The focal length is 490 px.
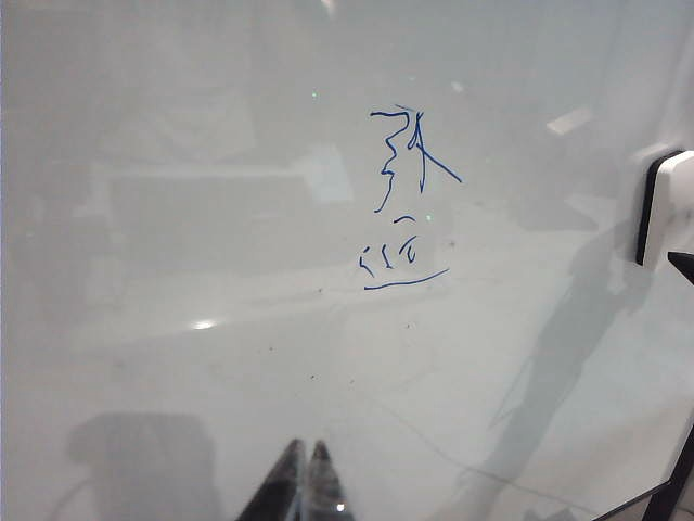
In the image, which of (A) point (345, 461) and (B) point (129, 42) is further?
(A) point (345, 461)

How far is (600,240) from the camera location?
51.0 centimetres

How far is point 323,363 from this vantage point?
0.392 m

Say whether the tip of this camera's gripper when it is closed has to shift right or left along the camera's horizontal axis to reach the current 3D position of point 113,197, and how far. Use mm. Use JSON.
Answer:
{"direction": "left", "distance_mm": 129}

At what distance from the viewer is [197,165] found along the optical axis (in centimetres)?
29.8

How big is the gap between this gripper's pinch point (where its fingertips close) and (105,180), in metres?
0.239

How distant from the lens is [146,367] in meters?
0.323

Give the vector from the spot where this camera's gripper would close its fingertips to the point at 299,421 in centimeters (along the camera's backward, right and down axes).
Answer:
(-30.3, -3.6, 9.1)

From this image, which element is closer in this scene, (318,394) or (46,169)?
(46,169)

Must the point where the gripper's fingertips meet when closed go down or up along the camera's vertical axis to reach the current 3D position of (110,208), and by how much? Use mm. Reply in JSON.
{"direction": "up", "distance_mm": 68}

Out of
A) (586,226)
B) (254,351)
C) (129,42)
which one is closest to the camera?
(129,42)

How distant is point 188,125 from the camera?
0.943 feet

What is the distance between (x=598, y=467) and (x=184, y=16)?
71.4 cm

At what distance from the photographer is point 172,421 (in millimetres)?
345

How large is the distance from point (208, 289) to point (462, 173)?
0.707 feet

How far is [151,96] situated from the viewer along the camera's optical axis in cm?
27.3

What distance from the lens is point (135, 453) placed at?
338 mm

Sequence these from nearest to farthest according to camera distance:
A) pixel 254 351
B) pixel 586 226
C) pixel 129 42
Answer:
1. pixel 129 42
2. pixel 254 351
3. pixel 586 226

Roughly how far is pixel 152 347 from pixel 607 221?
44.2 centimetres

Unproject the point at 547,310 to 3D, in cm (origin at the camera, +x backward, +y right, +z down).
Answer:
(-50.6, 19.6, 5.0)

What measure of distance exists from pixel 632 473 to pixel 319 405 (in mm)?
585

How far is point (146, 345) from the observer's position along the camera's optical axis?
0.319m

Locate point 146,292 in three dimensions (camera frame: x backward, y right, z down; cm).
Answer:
(-30.8, -13.0, 1.9)

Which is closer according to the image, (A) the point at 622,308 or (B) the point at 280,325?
(B) the point at 280,325

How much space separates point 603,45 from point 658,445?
61.7 centimetres

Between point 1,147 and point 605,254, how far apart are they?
1.712ft

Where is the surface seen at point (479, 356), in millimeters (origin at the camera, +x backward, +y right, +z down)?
(-479, 120, 92)
